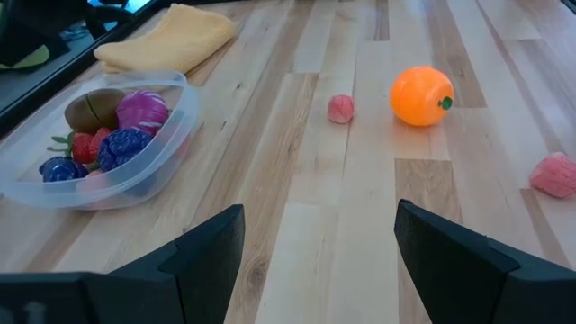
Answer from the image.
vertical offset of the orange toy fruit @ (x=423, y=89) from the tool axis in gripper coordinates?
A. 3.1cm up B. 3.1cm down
A
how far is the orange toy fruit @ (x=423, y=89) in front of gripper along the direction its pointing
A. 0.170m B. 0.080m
A
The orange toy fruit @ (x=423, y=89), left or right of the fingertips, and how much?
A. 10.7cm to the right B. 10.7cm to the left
A
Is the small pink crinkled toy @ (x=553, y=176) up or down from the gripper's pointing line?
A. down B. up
A
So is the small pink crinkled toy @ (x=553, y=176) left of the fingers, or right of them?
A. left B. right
B
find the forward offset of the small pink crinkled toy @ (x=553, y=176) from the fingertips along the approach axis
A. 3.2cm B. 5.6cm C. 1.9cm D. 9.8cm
D
